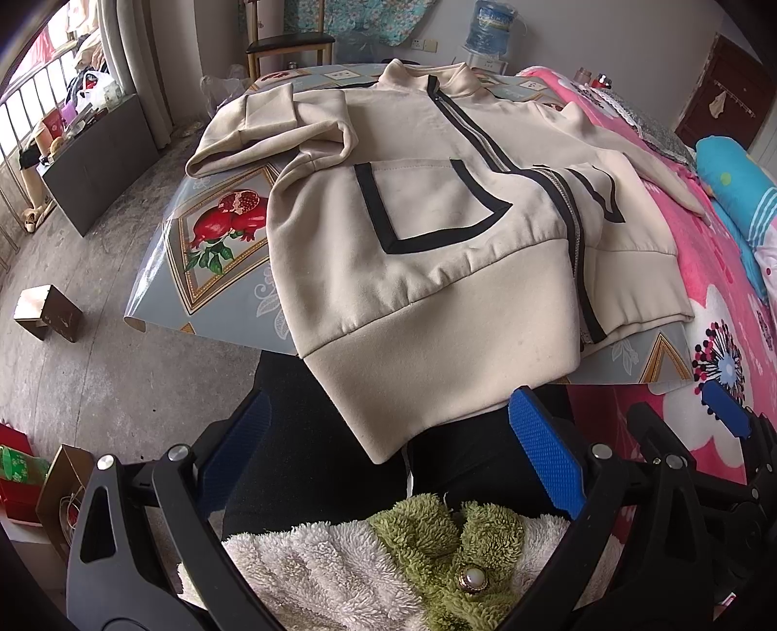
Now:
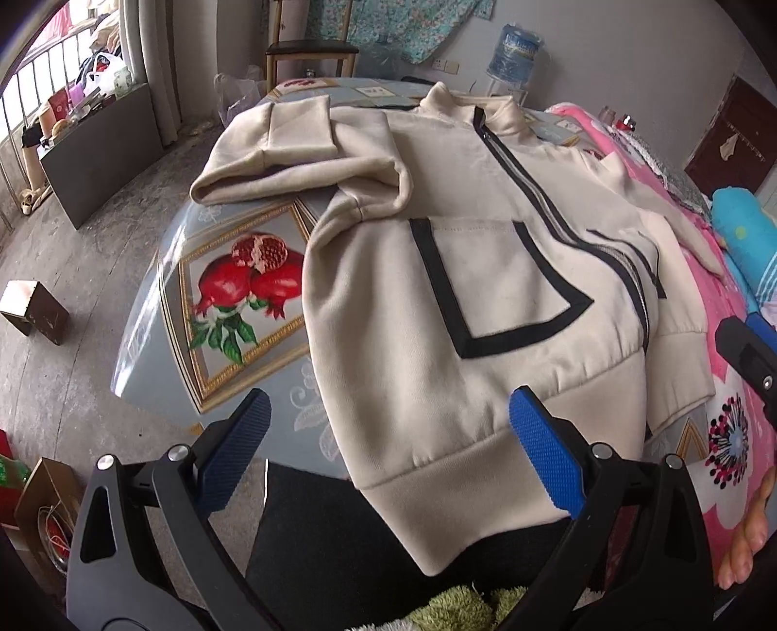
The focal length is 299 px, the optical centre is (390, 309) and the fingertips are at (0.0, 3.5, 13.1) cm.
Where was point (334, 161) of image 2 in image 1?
[293, 130]
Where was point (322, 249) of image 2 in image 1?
[282, 192]
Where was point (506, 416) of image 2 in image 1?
[420, 290]
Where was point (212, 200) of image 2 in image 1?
[203, 173]
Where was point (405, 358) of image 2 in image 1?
[339, 256]
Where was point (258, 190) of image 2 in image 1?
[237, 160]
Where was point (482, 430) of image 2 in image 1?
[397, 299]
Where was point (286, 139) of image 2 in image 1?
[259, 120]
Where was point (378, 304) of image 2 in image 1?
[322, 223]
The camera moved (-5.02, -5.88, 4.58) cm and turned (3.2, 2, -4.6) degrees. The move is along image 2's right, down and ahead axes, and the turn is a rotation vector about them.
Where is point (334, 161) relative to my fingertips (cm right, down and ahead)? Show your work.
Match in image 1: (293, 130)
Lens distortion: too large to triangulate
Depth ≈ 22.0 cm
Right of the camera ≈ -4.6 cm
Down from the camera ≈ -12.1 cm
From the fingertips = (right, down, depth) − fingertips = (-4.6, -12.1, 22.0) − (0.0, 3.5, 13.1) = (-4.6, -15.6, 8.9) cm
Between the fingers? no
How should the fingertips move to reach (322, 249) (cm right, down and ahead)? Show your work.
Match in image 1: (282, 192)
Lens distortion: too large to triangulate
Depth ≈ 19.5 cm
Right of the camera ≈ -4.6 cm
Down from the camera ≈ -4.0 cm
From the fingertips = (right, down, depth) − fingertips = (-4.6, -4.0, 19.5) − (0.0, 3.5, 13.1) = (-4.6, -7.5, 6.4) cm
Between the fingers? no
